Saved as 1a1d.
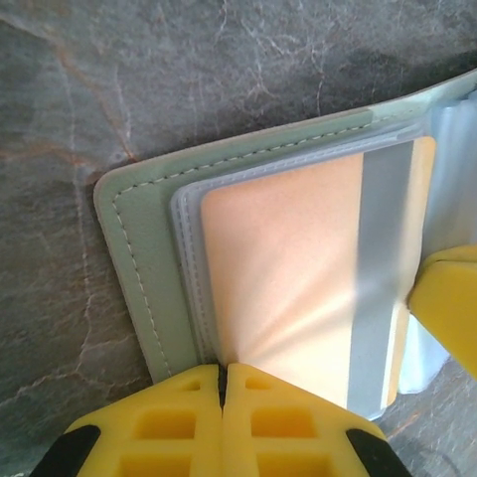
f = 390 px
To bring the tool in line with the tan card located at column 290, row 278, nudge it right.
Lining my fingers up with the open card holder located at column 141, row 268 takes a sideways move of 0.015 m left.
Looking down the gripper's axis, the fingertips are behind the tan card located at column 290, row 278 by 0.007 m.
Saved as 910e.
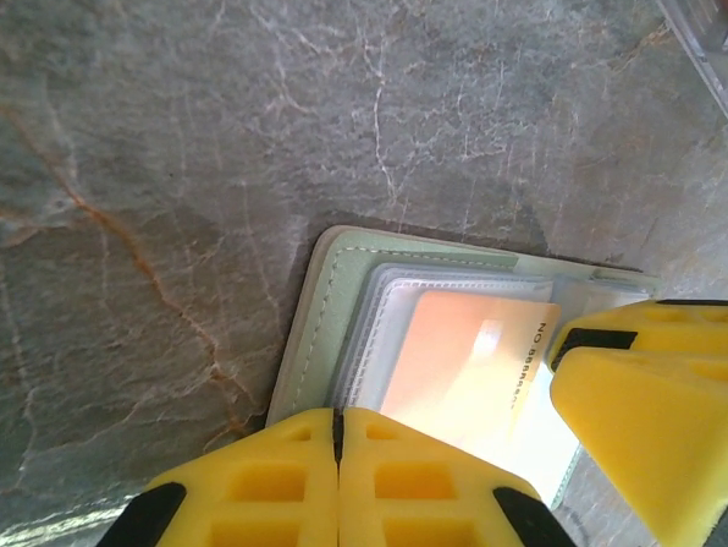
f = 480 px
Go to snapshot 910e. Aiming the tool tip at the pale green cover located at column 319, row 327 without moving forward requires 0.003 m left and 0.022 m up.
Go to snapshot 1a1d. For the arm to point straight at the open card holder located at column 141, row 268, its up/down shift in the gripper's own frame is 0.034 m up.
